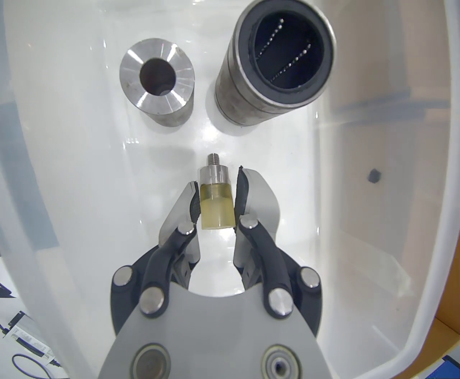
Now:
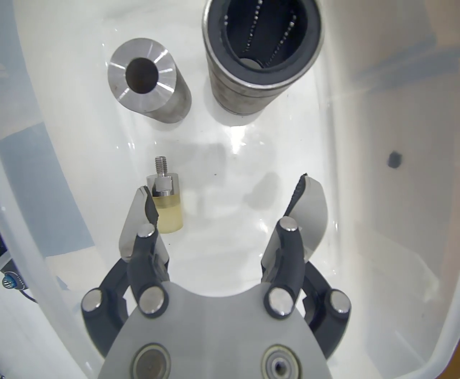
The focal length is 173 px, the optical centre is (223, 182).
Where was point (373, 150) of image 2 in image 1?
[354, 166]
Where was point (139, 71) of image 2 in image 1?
[153, 72]
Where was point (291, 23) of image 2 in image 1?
[304, 51]
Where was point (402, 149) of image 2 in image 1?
[382, 168]
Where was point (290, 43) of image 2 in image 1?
[301, 68]
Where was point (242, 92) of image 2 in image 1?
[260, 107]
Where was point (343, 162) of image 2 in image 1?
[326, 175]
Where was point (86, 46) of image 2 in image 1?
[82, 36]
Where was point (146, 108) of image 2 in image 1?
[160, 111]
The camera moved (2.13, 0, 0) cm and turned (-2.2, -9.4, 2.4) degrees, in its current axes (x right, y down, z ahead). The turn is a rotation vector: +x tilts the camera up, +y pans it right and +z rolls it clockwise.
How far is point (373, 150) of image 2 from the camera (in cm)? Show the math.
In image 1: (354, 166)
Lens distortion: too large to triangulate
Depth by eye ~ 11.3 cm
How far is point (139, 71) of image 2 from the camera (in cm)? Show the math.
In image 1: (153, 72)
Lens distortion: small
Without the rotation = (153, 72) rotated by (2.2, 9.4, -2.4) degrees = (179, 71)
Shift in x = 179 - 139 = 40 px
Pixels from centre = 179 - 223 = -44 px
Depth = (focal length * move right - pixels from centre * move ahead) / shift = (173 * 2.13 - (-44) * 0) / 40 = (368.49 - 0) / 40 = 368.49 / 40 = 9.2 cm
